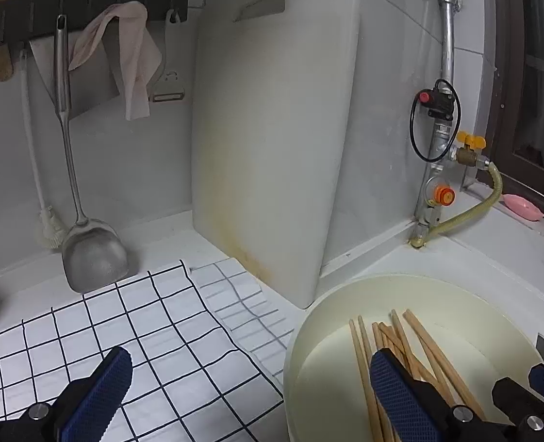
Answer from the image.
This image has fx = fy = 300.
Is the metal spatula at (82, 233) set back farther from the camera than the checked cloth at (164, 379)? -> Yep.
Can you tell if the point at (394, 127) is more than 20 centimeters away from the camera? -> Yep.
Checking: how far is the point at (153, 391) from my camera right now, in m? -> Approximately 0.237 meters.
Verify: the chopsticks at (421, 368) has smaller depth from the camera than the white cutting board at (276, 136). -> Yep.
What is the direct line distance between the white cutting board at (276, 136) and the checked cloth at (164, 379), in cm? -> Approximately 28.8 centimeters.
